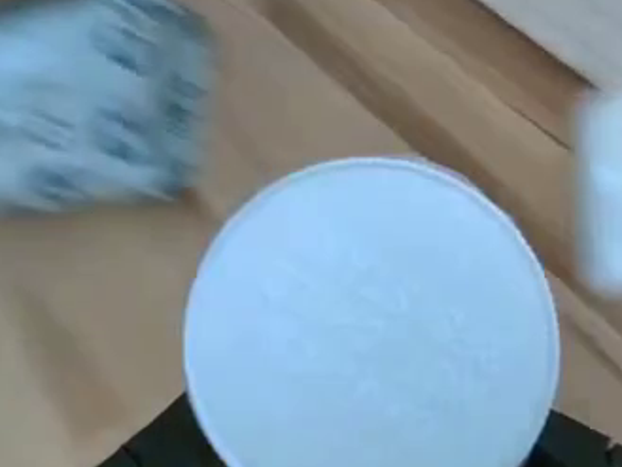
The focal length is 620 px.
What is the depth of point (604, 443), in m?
0.076
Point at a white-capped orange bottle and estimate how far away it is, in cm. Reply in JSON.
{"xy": [371, 341], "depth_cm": 7.4}
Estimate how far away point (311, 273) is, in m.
0.074
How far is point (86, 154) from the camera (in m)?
0.291
